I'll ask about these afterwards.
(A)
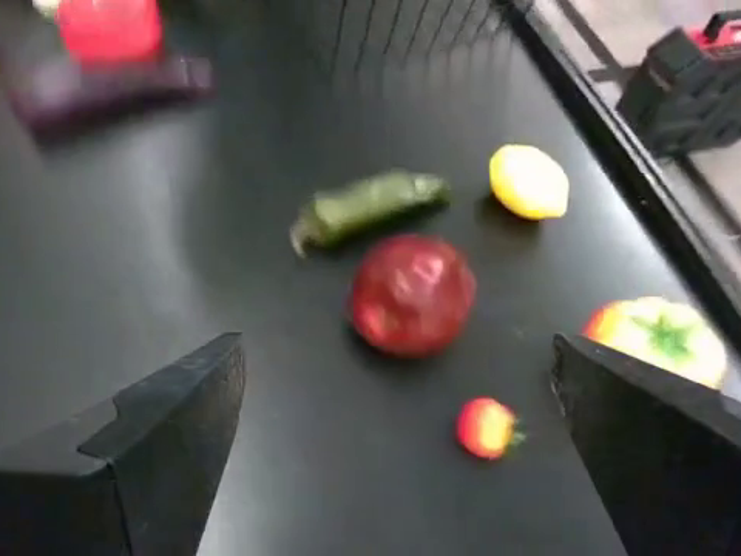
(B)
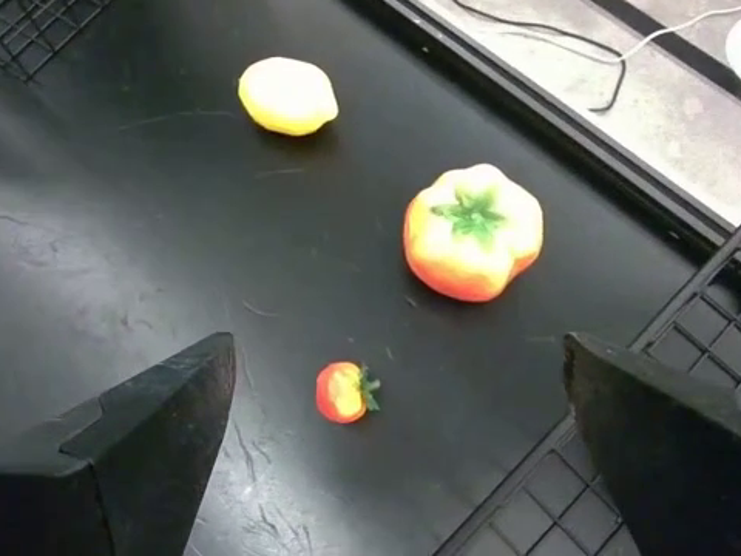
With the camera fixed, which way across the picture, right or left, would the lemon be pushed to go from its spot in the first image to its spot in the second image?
Left.
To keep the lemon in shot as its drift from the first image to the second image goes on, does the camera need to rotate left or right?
Left.
